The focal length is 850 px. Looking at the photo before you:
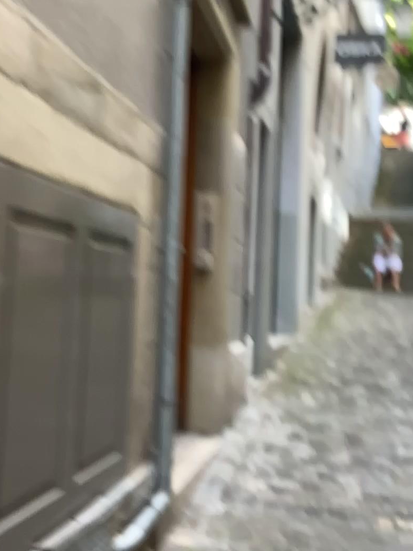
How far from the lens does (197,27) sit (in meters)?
4.54

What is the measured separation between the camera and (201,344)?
4762 mm

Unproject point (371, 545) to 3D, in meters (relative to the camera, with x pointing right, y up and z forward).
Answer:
(0.63, -1.03, 3.31)

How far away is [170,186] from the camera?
3.37 metres

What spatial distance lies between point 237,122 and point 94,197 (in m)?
2.68

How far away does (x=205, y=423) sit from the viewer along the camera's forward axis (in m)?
4.78

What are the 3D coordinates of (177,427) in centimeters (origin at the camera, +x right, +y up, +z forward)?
(-16, -82, 465)

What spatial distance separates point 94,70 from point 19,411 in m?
1.00

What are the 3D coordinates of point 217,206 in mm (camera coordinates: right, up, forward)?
(62, 399, 4885)

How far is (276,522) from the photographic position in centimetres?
351

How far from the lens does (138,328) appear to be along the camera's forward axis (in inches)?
114

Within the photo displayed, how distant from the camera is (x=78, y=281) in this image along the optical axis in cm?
230

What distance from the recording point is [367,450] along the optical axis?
4.49 metres

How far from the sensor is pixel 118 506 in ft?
8.81
